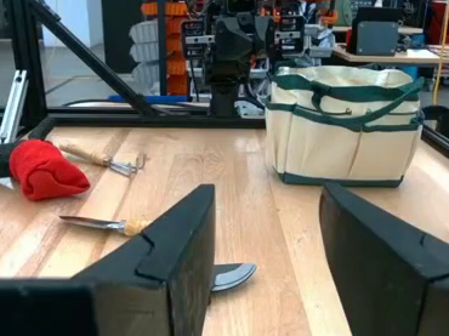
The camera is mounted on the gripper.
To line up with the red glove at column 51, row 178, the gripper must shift left.
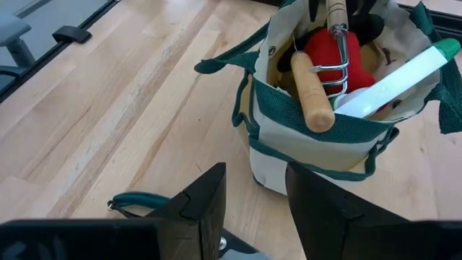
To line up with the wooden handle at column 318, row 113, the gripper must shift right.
